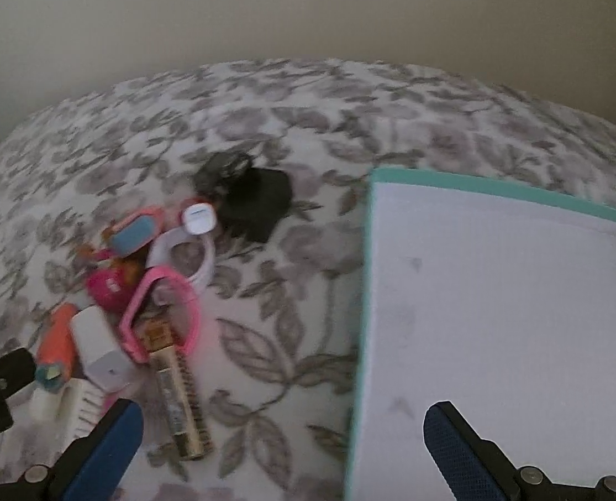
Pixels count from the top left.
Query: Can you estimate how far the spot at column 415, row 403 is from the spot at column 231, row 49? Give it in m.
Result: about 0.566 m
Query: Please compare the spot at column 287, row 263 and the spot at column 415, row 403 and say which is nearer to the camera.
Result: the spot at column 415, row 403
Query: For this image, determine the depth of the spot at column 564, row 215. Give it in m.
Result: about 0.231 m
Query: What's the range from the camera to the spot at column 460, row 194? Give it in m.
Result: about 0.244 m
